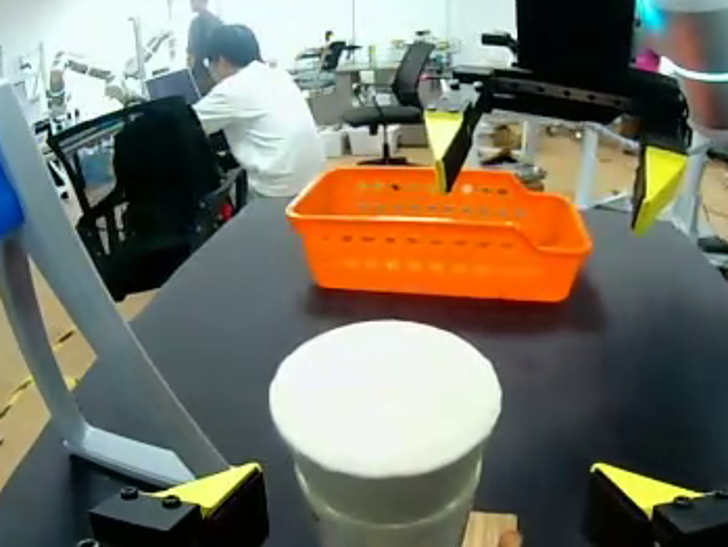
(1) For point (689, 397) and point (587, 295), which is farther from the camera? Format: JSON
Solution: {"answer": "point (587, 295)"}
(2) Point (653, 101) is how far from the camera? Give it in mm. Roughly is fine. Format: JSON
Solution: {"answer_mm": 195}
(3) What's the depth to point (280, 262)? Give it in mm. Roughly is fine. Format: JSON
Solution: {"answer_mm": 525}
